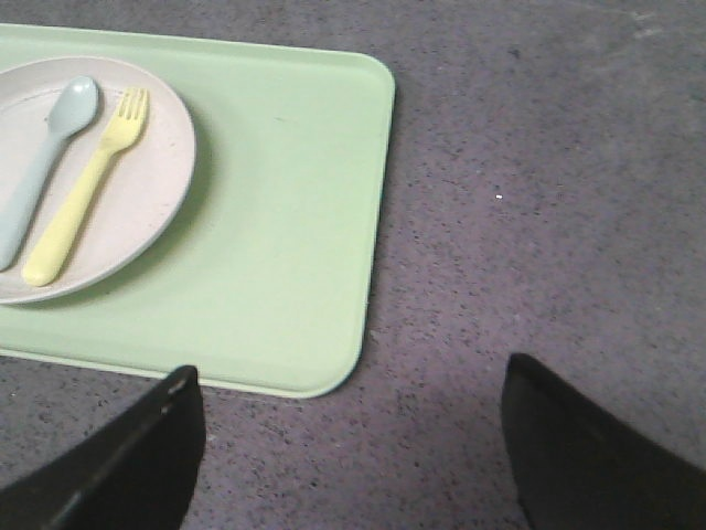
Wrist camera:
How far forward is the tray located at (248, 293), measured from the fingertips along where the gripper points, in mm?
210 millimeters
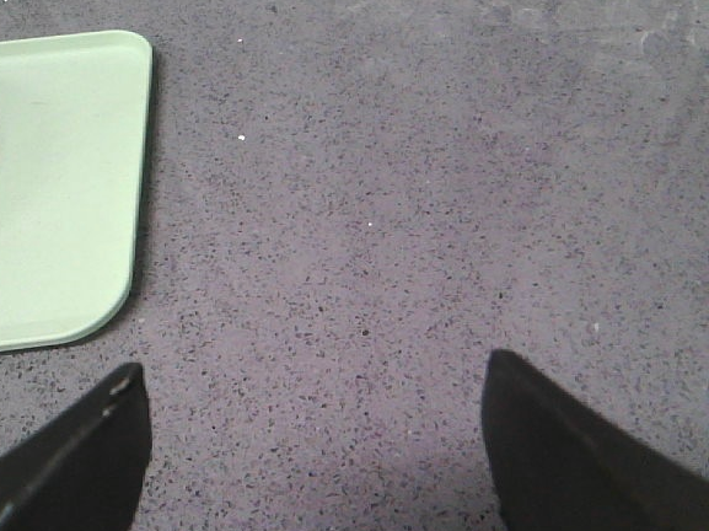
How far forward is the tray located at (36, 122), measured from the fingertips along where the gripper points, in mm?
324 millimeters
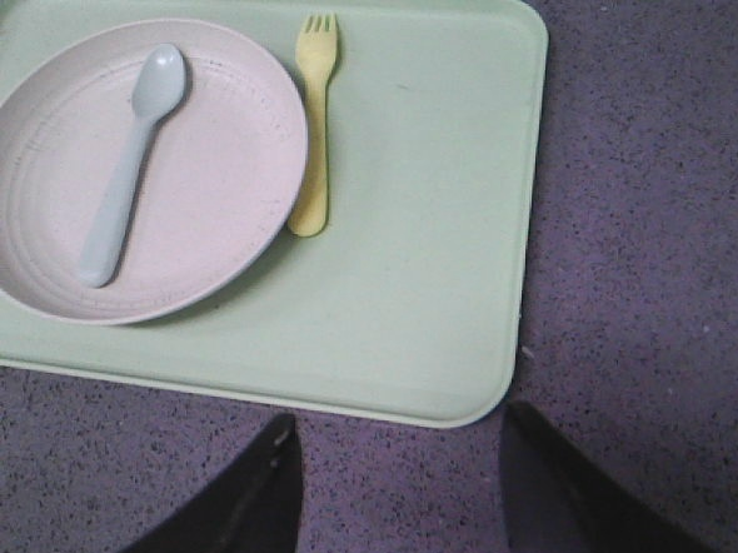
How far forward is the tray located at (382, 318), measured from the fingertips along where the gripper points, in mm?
198 millimeters
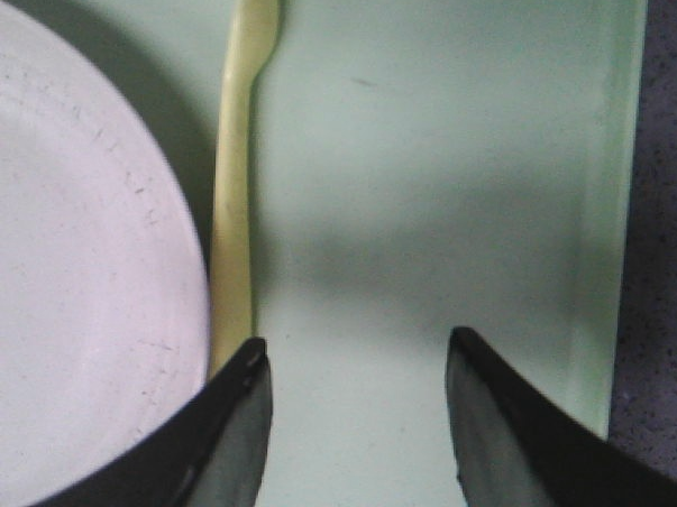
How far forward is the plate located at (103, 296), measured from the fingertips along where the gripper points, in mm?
60 millimeters
